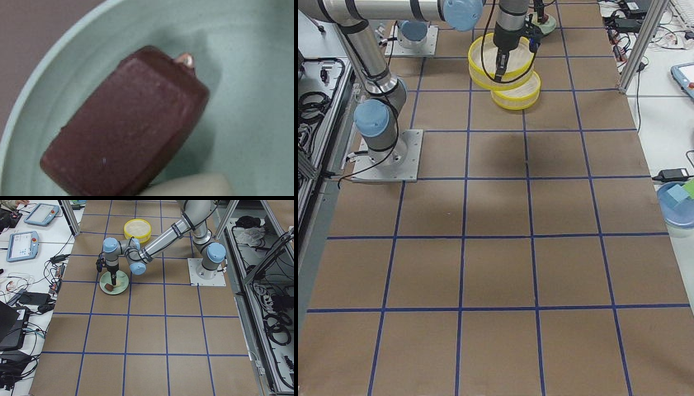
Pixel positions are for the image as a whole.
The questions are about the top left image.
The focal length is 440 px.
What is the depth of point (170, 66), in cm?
15.6
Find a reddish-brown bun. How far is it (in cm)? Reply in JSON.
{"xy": [127, 133], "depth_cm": 14.9}
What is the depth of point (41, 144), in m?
0.184
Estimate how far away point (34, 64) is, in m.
0.195
